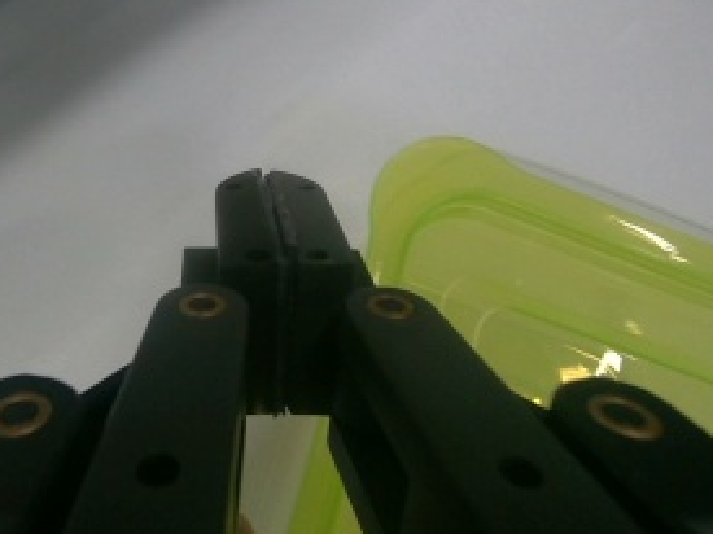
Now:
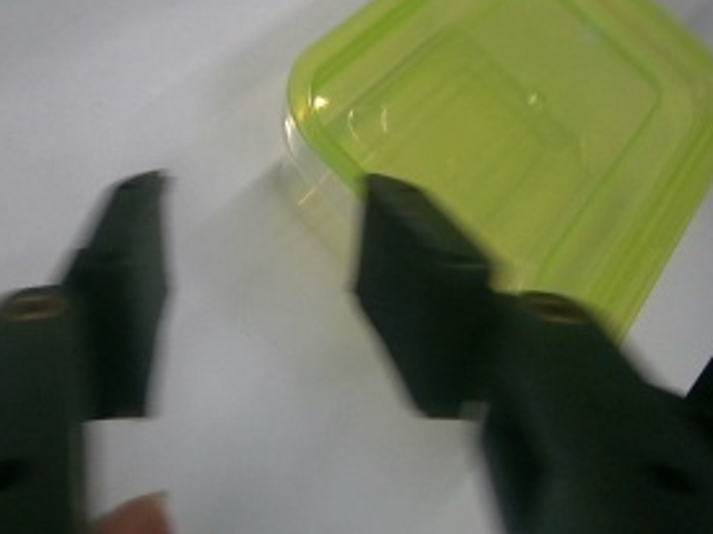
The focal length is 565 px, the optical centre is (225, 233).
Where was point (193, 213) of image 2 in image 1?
hidden
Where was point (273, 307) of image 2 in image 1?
hidden
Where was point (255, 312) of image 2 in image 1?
hidden
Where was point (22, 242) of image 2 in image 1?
hidden
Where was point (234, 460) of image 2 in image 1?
out of view
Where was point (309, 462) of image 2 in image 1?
out of view
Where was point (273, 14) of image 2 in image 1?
[464, 53]
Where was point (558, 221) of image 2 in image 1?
out of view
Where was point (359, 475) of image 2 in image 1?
out of view
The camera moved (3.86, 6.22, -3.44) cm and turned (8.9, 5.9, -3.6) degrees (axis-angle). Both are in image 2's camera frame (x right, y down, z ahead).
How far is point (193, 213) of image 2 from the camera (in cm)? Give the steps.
In image 1: hidden, so can't triangulate
Estimated depth ≈ 18.1 cm
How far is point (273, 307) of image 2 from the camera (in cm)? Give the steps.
In image 1: hidden, so can't triangulate
Estimated depth ≈ 17.6 cm
